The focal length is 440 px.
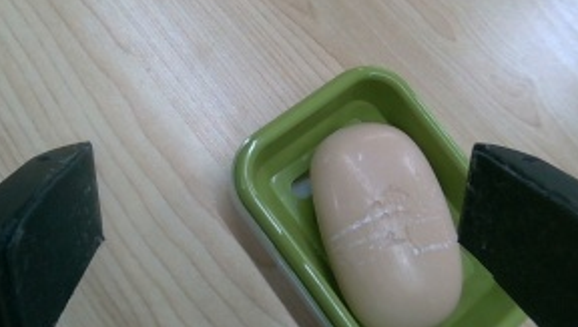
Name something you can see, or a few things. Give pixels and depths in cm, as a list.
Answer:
- green soap dish [273,161]: 20.2 cm
- wooden table [33,33]: 21.1 cm

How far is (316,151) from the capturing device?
197 mm

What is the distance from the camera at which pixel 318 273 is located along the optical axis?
0.574 ft

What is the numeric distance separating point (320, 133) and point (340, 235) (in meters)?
0.053

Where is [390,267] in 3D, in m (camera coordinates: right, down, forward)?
(0.040, 0.042, 0.181)

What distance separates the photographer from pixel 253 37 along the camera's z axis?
0.764 feet

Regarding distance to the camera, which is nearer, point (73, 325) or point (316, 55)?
point (73, 325)

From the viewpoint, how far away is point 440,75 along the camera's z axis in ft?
0.819

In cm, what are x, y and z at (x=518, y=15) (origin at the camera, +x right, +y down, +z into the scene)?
(13.8, -9.0, 27.0)

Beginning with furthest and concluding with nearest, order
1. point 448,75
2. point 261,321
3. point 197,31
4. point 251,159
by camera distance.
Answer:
point 448,75
point 197,31
point 261,321
point 251,159

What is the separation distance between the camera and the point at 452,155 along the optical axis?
0.199m

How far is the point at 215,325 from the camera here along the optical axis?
0.197 metres

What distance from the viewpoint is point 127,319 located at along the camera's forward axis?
0.624 feet

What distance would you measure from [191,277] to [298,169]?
0.231 feet

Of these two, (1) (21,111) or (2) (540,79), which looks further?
(2) (540,79)

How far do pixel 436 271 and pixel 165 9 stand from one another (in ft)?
0.605

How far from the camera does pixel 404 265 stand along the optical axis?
0.596 ft

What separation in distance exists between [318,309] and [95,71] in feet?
0.510
